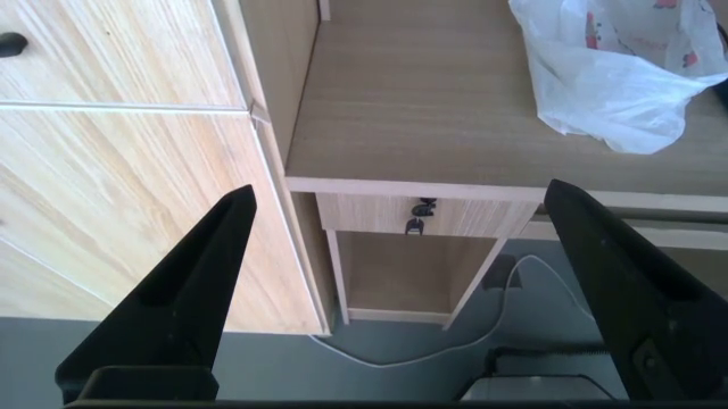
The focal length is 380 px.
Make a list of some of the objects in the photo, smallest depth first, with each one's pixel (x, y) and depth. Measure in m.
1. wooden cabinet: [77, 51], 0.290 m
2. white plastic bag: [625, 74], 0.384 m
3. wooden cabinet: [96, 199], 0.464 m
4. wooden cabinet: [30, 288], 0.775 m

